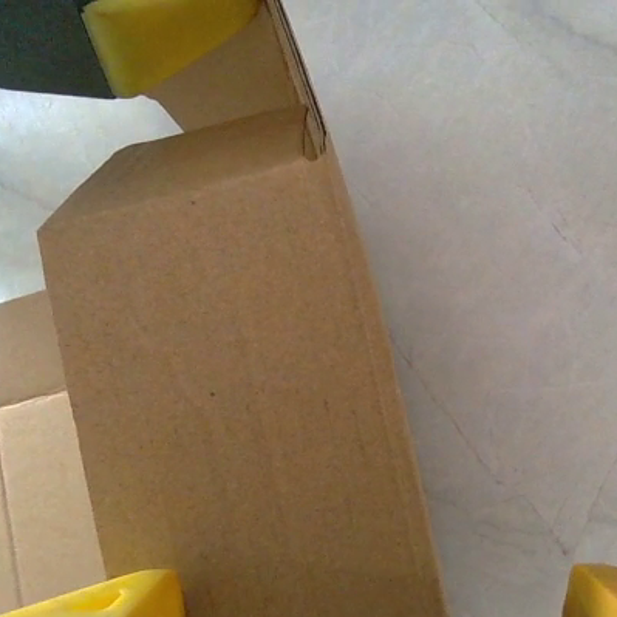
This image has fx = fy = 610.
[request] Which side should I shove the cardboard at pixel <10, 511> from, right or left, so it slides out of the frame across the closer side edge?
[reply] right
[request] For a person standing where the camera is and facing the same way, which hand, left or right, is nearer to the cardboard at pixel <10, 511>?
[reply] left
